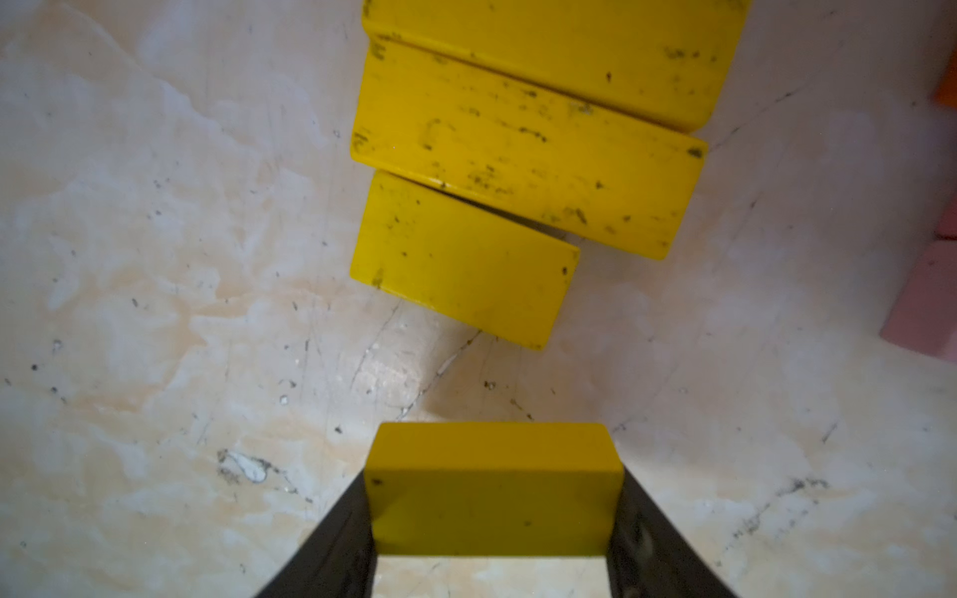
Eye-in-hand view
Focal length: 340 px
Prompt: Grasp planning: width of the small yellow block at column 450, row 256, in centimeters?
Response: 3.0 cm.

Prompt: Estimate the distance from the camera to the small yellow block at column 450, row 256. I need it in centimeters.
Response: 9.5 cm.

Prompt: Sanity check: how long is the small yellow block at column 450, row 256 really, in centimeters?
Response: 6.0 cm.

